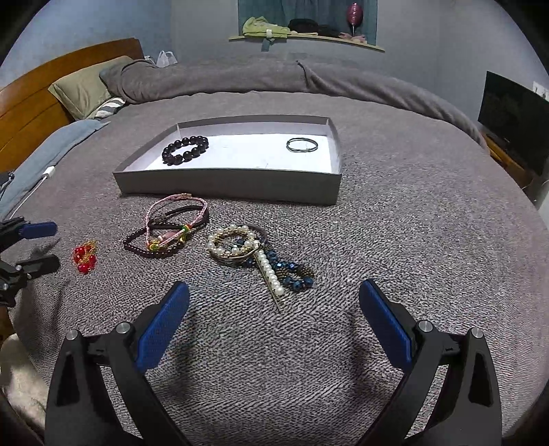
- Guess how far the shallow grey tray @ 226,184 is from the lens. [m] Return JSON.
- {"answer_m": 0.206}
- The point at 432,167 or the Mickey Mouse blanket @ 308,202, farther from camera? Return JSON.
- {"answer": null}
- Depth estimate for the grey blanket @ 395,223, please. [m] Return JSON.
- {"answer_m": 0.179}
